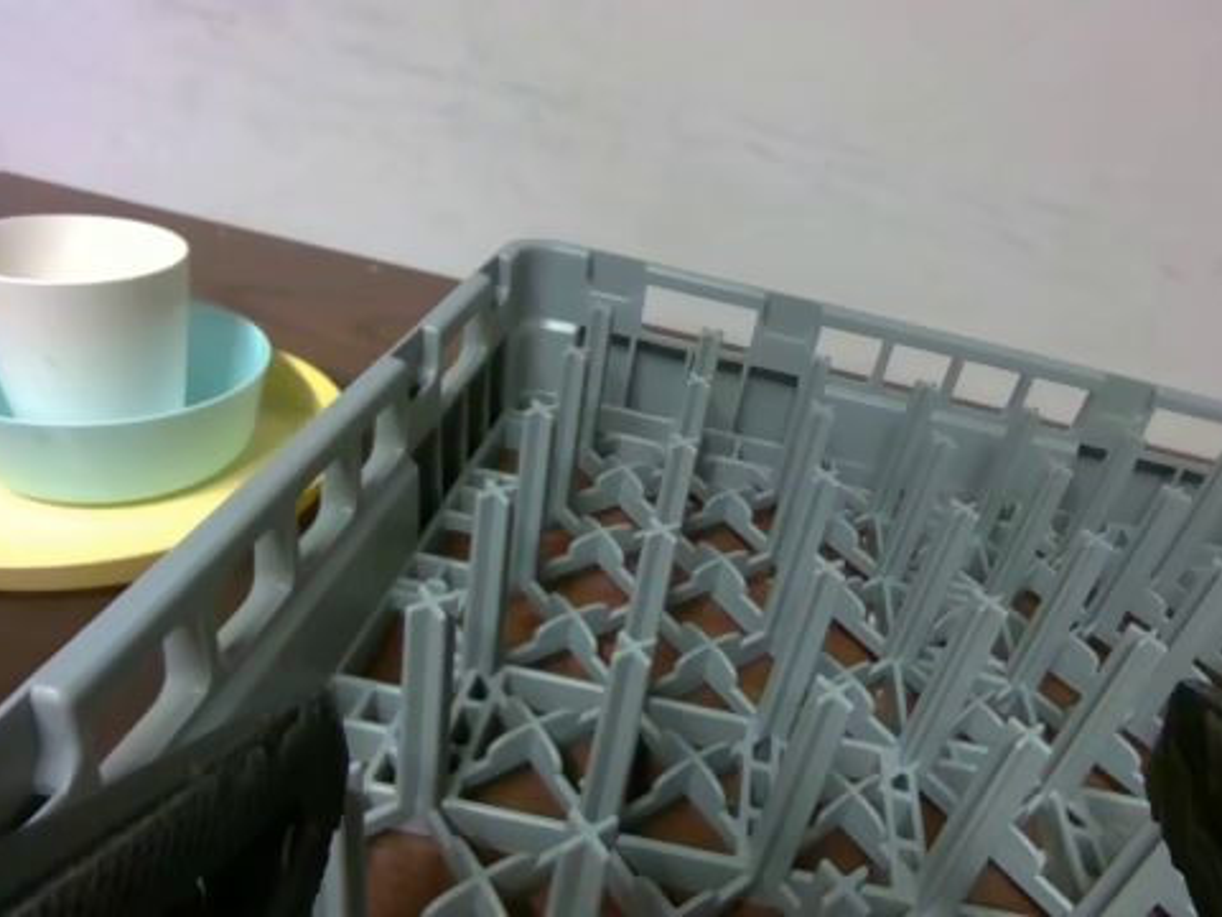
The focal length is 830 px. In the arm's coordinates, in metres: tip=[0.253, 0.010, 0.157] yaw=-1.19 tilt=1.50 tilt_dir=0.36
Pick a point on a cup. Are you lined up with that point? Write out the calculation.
Cup: at (70, 306)
Going straight down, the gripper lands: below the picture
Gap right in the picture ≈ -0.236 m
Gap up in the picture ≈ 0.220 m
Picture right, in the arm's axes = (cos(yaw), sin(yaw)) = (cos(-1.19), sin(-1.19)) = (0.372, -0.928)
Picture up, in the arm's axes = (-sin(yaw), cos(yaw)) = (0.928, 0.372)
Move = gap right * picture right + gap up * picture up = -0.236 * (0.372, -0.928) + 0.220 * (0.928, 0.372) = (0.116, 0.301) m
New position = tip + move = (0.253, 0.010) + (0.116, 0.301) = (0.369, 0.311) m
Length of the move = sqrt(0.116^2 + 0.301^2) = 0.323 m
Lined up (within 0.02 m)? 0.323 >= 0.02, so no
